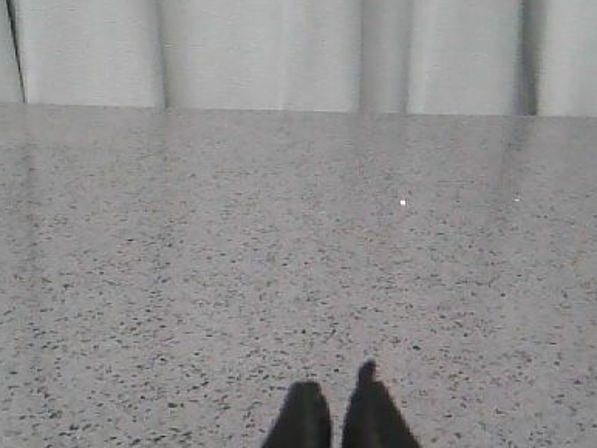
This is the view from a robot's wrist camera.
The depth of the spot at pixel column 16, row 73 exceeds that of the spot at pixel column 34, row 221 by 20.0 centimetres.
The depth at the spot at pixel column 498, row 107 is 64.6 centimetres.
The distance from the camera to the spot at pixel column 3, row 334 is 30.6 centimetres.
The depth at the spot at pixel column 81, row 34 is 59.2 centimetres.
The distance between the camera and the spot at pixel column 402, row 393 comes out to 27.3 centimetres.
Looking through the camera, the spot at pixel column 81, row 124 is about 56.8 centimetres away.
